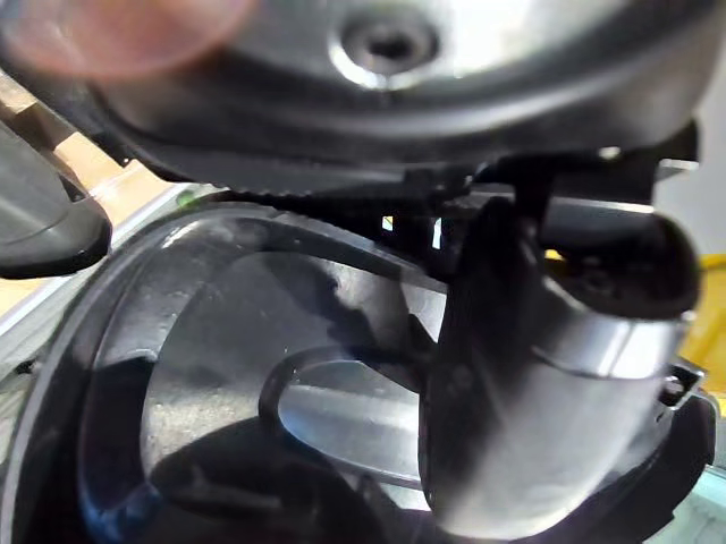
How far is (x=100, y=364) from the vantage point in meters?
0.098

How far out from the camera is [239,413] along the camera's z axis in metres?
0.137

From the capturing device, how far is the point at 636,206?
0.154 feet

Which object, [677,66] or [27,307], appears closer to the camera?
[677,66]

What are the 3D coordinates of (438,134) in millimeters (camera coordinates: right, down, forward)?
(8, -22, 47)

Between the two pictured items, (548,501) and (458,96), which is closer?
(458,96)

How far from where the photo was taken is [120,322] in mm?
97

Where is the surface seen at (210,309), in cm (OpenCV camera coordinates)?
(-5.6, 0.6, 11.3)

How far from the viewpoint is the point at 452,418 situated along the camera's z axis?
2.92 inches

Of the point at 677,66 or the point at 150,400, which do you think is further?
the point at 150,400

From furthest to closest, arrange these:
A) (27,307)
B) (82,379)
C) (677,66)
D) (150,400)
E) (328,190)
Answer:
(27,307)
(150,400)
(82,379)
(328,190)
(677,66)

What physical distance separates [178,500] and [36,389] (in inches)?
4.13

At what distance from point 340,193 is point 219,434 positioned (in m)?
0.122

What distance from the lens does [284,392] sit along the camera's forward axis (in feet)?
0.491

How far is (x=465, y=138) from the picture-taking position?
0.048 m

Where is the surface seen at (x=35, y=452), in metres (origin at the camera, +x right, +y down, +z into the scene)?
(-0.075, 0.036, 0.073)

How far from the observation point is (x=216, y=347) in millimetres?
120

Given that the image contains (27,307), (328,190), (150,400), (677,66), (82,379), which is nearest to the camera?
(677,66)

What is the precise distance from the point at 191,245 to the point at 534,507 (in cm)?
10.2

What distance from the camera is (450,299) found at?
77 millimetres

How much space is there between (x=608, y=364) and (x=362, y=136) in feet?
0.151

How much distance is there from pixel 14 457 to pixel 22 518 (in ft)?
0.060

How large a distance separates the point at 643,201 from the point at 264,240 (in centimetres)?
8.6
